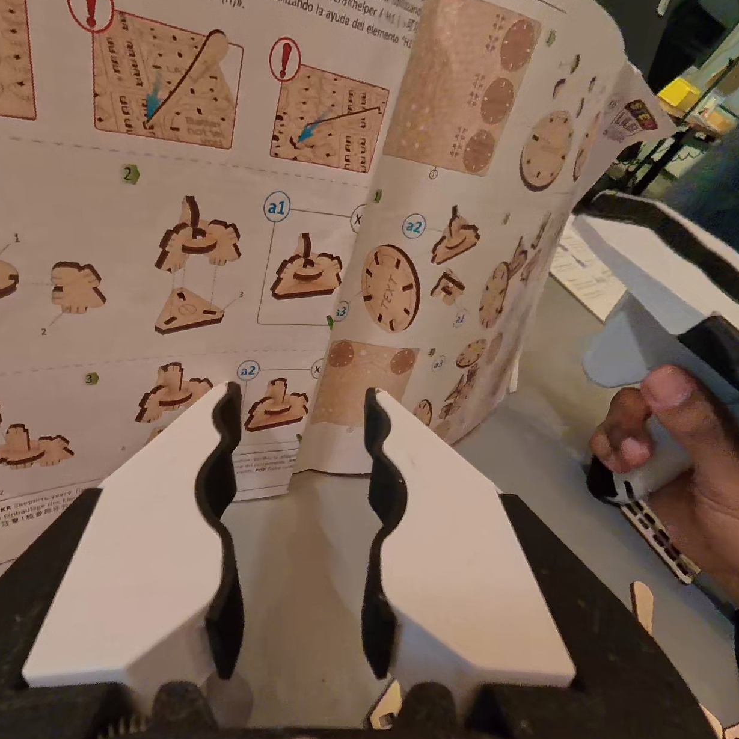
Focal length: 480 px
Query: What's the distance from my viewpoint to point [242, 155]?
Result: 115 millimeters
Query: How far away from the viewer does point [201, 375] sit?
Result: 139 millimeters
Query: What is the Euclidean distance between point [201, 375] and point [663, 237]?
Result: 216 millimeters
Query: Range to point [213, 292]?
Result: 128 millimeters
